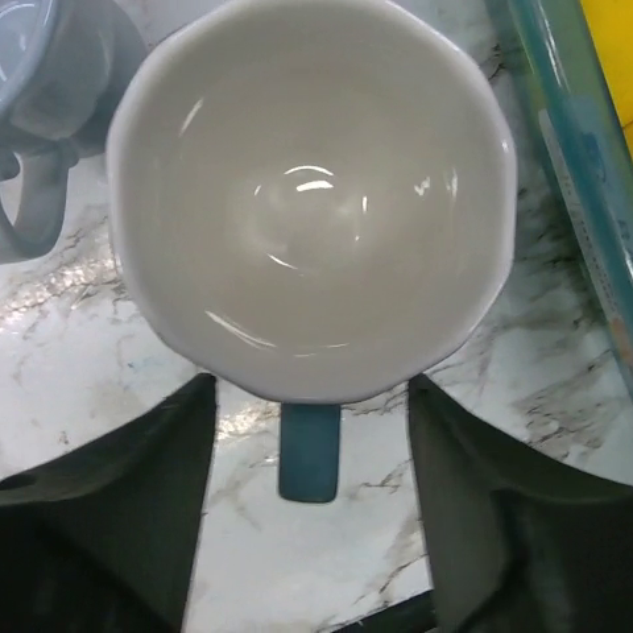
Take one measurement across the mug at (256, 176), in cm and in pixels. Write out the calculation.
Real span ~ 8.2 cm
Endpoints: (136, 75), (458, 346)
Span in the image = sqrt((458 - 136)**2 + (346 - 75)**2) = 421 px
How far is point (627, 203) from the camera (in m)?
0.13
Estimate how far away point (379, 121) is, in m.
0.11
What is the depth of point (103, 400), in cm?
22.2
